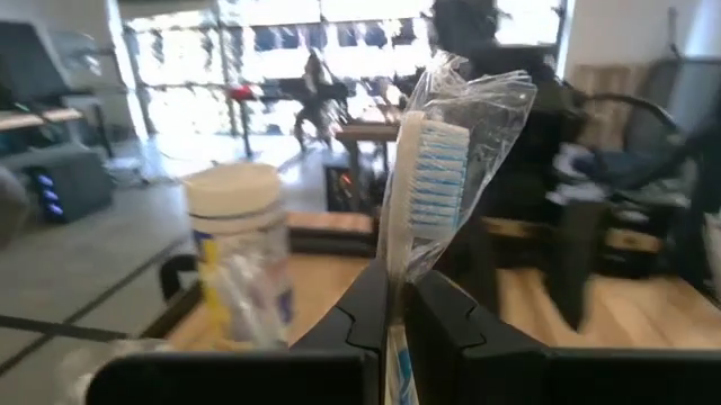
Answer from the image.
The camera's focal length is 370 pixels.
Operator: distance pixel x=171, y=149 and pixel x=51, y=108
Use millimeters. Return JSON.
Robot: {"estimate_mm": 1475}
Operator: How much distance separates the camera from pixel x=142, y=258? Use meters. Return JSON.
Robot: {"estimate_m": 2.459}
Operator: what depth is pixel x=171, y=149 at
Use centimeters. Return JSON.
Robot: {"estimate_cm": 462.9}
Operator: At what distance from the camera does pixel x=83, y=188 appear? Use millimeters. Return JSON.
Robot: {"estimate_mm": 3098}
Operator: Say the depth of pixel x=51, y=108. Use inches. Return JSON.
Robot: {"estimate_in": 125.8}
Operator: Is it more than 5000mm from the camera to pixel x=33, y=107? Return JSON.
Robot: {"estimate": false}
